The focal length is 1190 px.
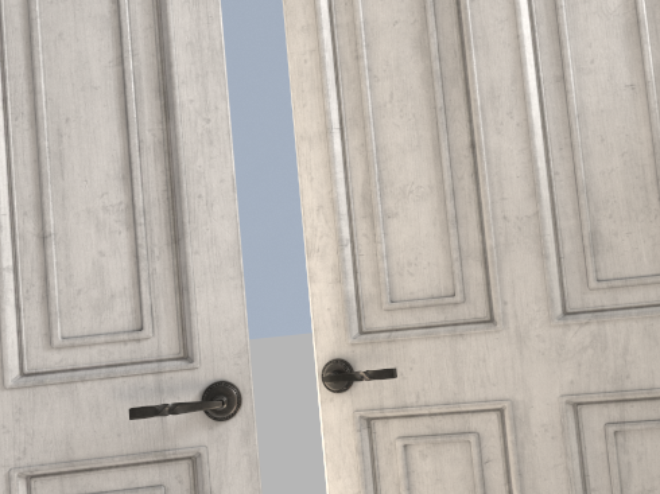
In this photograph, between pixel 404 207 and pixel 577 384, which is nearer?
pixel 577 384

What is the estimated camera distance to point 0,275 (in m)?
2.47

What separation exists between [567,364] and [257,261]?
4163cm

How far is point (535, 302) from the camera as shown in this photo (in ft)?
8.70

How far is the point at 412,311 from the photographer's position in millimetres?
2788

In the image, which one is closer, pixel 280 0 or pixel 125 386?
pixel 125 386

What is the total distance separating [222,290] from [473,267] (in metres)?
0.60

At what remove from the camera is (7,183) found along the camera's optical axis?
2.50m

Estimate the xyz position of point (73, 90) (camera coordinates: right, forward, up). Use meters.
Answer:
(-0.53, 2.52, 0.32)

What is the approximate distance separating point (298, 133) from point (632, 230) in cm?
83

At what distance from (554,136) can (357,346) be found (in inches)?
26.4

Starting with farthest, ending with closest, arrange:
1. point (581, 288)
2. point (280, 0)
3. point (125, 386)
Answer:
point (280, 0), point (581, 288), point (125, 386)

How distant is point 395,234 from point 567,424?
59 cm

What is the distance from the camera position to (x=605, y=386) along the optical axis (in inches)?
102

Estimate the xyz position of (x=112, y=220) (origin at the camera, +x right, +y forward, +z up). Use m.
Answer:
(-0.44, 2.50, 0.06)

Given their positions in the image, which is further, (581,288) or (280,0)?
(280,0)

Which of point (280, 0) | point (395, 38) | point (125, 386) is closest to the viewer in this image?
point (125, 386)

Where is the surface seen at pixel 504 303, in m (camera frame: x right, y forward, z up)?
(0.39, 2.68, -0.13)

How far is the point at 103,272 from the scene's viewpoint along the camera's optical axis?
250 centimetres

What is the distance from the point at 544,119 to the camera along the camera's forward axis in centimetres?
266

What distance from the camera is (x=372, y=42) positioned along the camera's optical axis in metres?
2.83

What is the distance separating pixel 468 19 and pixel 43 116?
956 mm

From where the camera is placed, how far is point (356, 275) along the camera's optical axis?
2845 millimetres
